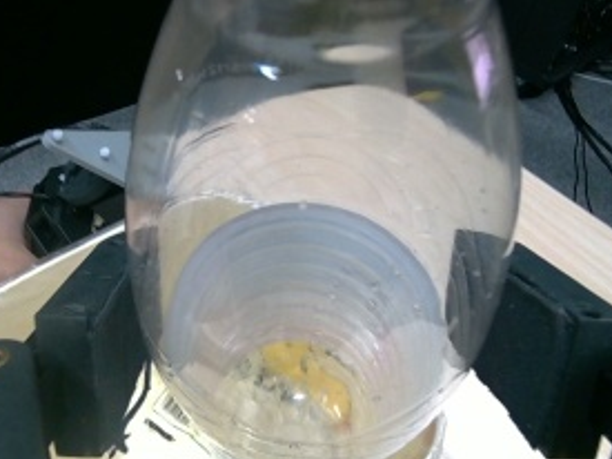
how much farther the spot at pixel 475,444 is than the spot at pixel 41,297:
11 centimetres
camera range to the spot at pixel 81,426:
7 centimetres
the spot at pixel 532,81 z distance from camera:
159 centimetres
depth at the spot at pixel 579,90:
168 centimetres
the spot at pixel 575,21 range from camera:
150 centimetres
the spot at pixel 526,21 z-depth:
150 centimetres
